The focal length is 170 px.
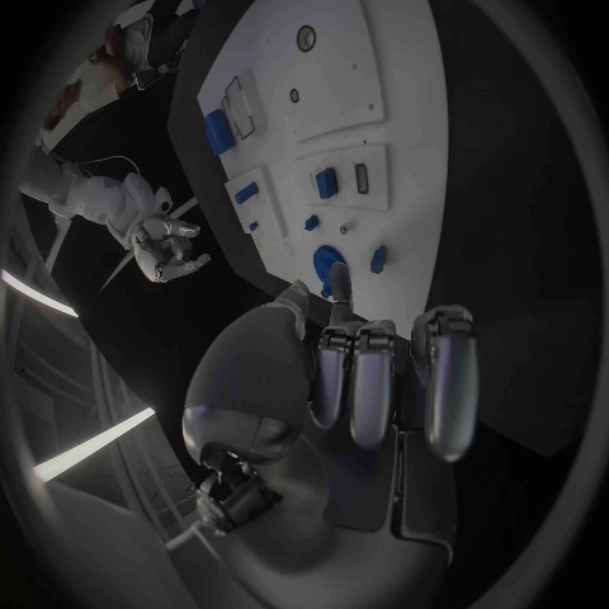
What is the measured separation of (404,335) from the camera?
0.736ft

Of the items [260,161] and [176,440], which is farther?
[176,440]

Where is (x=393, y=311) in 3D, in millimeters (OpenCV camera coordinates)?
(118, 7, 217)

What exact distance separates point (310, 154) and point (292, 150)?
28 mm

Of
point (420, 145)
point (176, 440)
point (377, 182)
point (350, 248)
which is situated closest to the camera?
point (420, 145)

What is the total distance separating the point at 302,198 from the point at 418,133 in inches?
5.77

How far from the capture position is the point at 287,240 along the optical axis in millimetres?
301

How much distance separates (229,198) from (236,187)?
0.364 ft

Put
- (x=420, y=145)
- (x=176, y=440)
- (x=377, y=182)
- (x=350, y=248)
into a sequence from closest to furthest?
(x=420, y=145), (x=377, y=182), (x=350, y=248), (x=176, y=440)

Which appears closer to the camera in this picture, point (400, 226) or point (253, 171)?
point (400, 226)

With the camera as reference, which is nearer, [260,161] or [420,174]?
[420,174]

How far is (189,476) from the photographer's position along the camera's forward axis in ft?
3.371

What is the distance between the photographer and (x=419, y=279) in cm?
16.6

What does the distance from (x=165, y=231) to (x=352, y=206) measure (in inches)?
11.69

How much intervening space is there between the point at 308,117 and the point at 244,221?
249mm

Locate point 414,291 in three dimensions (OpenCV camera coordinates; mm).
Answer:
(124, -13, 178)

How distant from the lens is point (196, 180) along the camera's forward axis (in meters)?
0.455

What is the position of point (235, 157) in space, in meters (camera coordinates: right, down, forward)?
(-0.129, -0.213, 0.255)

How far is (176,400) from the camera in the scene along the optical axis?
116.7 cm

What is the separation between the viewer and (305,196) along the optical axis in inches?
7.95

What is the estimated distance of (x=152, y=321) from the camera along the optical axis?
3.440 ft

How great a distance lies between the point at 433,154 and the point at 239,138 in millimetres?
274

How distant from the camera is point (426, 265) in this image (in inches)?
5.93
